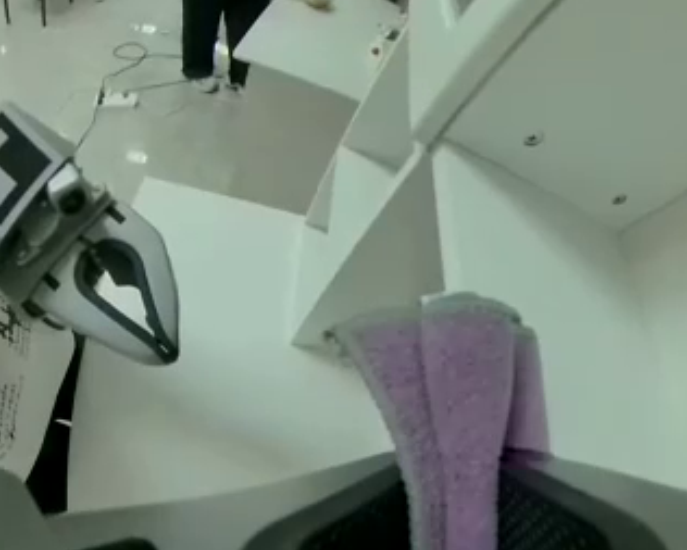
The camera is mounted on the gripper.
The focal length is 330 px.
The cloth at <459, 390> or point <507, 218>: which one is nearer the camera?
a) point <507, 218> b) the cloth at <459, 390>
b)

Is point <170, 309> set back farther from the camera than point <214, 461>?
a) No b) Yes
a)

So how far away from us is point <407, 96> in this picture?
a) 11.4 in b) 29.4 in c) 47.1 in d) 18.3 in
d)

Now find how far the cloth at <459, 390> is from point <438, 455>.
0.8 in

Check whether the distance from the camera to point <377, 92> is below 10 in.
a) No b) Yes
a)

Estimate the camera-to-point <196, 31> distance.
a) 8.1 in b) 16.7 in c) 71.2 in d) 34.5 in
c)

